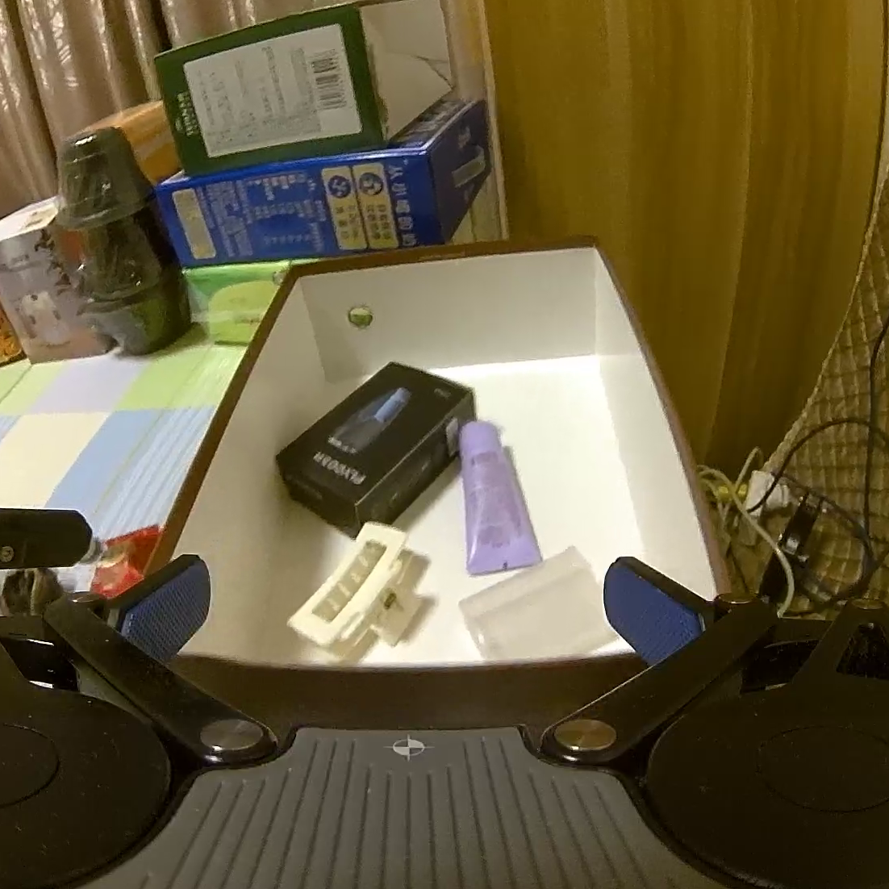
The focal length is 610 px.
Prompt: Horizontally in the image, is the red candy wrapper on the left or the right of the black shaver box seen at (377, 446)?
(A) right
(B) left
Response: (B)

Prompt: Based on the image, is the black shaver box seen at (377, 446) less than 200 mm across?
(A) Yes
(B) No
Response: (A)

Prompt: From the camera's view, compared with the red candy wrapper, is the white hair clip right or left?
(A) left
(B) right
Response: (B)

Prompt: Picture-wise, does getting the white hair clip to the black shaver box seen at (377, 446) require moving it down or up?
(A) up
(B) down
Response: (A)

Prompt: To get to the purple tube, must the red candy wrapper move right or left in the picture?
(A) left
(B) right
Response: (B)

